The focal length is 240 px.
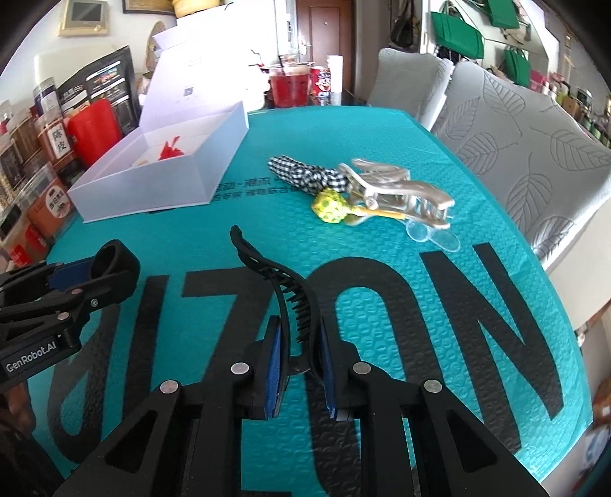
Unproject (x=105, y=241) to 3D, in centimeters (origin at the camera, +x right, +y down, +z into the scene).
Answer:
(-22.3, -2.2, 20.1)

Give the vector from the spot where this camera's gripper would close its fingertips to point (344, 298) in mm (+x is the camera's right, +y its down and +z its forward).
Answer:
(28, -12, 23)

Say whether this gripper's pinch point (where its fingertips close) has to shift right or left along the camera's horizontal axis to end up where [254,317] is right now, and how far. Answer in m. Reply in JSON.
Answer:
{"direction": "left", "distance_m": 0.030}

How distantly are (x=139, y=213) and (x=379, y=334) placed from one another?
27.2cm

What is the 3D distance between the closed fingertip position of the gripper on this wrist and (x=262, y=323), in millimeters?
28

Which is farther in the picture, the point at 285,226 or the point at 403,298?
the point at 285,226

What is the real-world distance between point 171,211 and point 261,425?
217mm

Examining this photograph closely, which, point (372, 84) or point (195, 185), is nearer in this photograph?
point (195, 185)

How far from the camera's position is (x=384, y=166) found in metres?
0.18

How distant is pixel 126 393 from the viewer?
0.349 feet

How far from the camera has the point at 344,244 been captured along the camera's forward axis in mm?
181

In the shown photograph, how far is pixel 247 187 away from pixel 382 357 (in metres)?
0.20

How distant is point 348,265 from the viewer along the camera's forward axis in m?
0.17

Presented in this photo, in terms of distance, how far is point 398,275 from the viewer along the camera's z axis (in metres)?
0.16

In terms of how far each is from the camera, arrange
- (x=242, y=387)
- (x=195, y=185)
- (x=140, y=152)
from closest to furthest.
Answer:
1. (x=242, y=387)
2. (x=195, y=185)
3. (x=140, y=152)

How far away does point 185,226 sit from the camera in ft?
0.67

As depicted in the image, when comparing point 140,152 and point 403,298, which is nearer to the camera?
point 403,298

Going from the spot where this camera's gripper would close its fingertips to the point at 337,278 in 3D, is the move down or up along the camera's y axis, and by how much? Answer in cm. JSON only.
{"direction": "up", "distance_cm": 2.4}

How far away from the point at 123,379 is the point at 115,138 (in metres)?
0.43

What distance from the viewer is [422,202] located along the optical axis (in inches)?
5.79

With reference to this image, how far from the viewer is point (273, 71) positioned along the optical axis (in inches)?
14.57

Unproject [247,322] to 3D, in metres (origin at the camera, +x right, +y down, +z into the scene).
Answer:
(-0.033, 0.039, 0.142)

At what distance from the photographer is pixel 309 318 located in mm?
111

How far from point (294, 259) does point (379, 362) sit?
9.2 centimetres

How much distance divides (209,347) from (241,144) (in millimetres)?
292

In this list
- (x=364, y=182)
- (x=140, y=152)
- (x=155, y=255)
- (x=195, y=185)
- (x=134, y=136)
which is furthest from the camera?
(x=140, y=152)

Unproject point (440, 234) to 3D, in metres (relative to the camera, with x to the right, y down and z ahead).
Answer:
(0.125, -0.023, 0.183)
